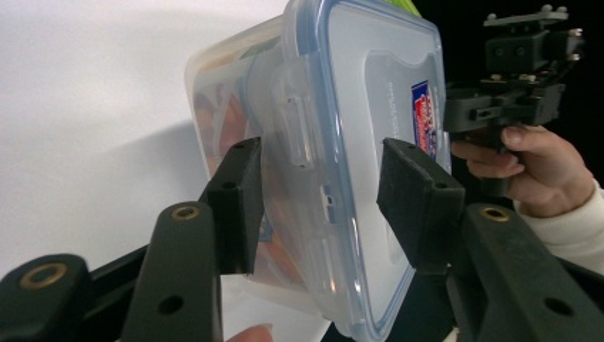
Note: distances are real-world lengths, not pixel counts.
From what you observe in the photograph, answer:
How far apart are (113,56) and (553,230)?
40.9 centimetres

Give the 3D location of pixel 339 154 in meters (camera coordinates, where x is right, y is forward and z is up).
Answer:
(0.012, 0.101, 0.005)

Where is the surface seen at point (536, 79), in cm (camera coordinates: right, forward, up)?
(20.2, 26.5, 8.0)

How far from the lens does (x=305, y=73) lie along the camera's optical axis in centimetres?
9.6

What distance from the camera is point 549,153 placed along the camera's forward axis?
267 mm

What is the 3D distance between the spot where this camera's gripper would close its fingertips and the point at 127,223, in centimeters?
8.4

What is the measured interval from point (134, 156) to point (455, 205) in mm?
131

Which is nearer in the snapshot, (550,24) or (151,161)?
(151,161)

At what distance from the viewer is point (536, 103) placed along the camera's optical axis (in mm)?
228

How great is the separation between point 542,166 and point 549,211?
0.070 metres

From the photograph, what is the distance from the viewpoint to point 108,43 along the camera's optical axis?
5.85 inches

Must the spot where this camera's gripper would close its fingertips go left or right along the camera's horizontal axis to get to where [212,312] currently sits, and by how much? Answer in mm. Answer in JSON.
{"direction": "left", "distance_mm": 19}

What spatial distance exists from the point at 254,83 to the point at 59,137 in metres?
0.080

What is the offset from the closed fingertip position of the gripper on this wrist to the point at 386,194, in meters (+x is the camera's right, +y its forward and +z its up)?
(0.025, 0.001, -0.013)

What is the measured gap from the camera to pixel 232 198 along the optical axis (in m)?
0.081

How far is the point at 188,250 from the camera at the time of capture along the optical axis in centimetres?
6.4

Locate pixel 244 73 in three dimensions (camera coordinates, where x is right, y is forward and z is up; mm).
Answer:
(-23, 122, 39)

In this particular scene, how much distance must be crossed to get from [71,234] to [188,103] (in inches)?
3.15

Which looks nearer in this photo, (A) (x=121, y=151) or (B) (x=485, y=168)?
(A) (x=121, y=151)

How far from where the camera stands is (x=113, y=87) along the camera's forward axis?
14.3 centimetres

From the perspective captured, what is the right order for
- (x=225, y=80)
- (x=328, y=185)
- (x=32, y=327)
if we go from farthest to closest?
(x=225, y=80) → (x=328, y=185) → (x=32, y=327)

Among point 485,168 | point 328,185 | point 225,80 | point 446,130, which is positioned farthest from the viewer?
point 485,168

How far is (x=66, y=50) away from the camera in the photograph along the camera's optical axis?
0.438 feet

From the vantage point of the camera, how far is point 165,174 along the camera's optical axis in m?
0.147

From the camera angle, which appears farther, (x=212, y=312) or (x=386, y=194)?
(x=386, y=194)

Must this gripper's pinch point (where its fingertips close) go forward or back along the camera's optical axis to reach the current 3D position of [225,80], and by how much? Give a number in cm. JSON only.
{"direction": "forward", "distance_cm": 2.5}

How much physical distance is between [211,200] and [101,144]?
0.081 metres
